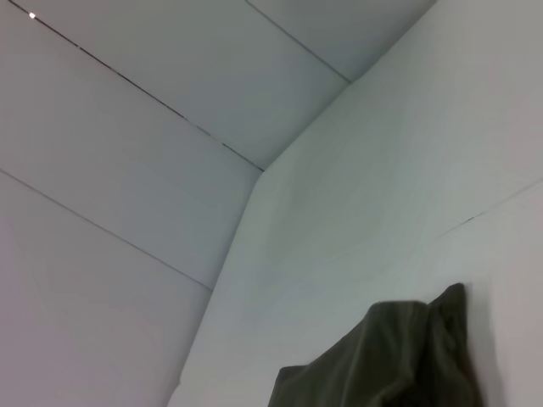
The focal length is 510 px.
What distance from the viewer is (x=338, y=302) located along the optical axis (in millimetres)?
601

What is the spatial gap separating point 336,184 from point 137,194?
511 mm

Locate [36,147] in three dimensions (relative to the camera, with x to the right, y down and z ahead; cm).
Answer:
(-49.7, -12.1, 107.5)

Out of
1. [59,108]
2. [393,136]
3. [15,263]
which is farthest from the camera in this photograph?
[59,108]

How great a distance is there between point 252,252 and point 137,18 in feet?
1.861

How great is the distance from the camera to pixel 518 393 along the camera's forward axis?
0.331m

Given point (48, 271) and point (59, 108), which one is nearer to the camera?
point (48, 271)

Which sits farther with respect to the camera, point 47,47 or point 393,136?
point 47,47

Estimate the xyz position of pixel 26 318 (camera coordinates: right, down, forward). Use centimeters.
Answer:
(-44.5, 20.2, 92.5)

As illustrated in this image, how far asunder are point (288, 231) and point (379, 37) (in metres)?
0.432

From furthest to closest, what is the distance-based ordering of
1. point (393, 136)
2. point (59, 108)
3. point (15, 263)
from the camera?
point (59, 108)
point (15, 263)
point (393, 136)

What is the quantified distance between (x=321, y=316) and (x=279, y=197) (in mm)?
496

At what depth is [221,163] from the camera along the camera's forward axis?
130.9cm

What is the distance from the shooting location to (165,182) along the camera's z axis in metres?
1.197

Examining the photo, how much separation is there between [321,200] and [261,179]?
1.590 feet

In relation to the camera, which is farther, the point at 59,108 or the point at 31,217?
the point at 59,108

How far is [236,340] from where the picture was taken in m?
0.833

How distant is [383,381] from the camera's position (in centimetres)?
40.2

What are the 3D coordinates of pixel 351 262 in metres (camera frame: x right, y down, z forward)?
(0.092, 0.070, 0.631)

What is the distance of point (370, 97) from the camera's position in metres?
0.942

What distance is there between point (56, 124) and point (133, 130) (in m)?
0.167

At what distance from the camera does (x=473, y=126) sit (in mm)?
568

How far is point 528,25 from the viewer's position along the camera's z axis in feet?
1.947
